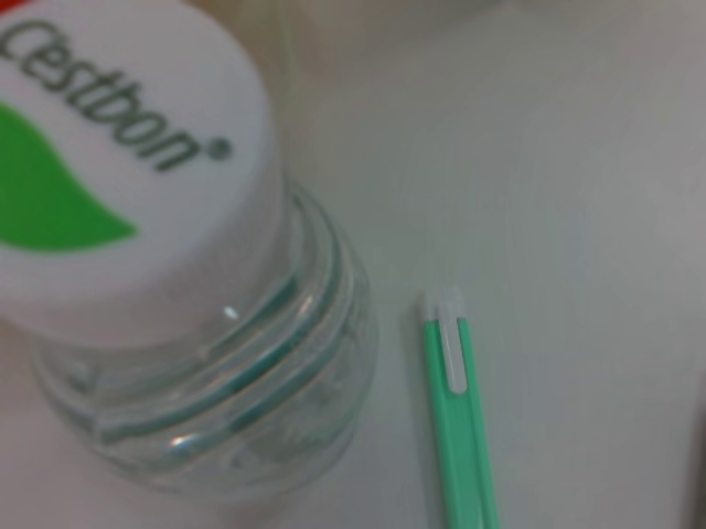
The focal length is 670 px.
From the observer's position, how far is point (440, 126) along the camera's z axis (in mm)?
268

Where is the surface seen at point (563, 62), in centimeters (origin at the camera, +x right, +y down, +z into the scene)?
(9.0, -8.5, 28.0)

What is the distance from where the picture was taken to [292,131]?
0.264m

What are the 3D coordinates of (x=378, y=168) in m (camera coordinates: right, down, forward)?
(0.013, -0.039, 0.260)

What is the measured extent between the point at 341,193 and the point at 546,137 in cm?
8.5

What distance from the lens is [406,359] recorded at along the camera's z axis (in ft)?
0.760

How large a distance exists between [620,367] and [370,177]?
113 mm

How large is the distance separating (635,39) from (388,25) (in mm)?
104

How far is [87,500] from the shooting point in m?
0.212

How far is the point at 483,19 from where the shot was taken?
286 millimetres

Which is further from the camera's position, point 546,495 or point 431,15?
point 431,15

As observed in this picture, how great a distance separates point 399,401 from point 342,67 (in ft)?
0.454

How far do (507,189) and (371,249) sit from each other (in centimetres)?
5.9

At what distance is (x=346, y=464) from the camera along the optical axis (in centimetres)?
21.8

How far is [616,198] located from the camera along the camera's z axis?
0.258 meters

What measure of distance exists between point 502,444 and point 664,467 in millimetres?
53

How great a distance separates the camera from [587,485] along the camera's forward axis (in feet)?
0.717

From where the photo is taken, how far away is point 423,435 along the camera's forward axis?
8.76 inches

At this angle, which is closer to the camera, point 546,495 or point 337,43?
point 546,495

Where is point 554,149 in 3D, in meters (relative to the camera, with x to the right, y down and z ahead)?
(0.082, -0.046, 0.265)
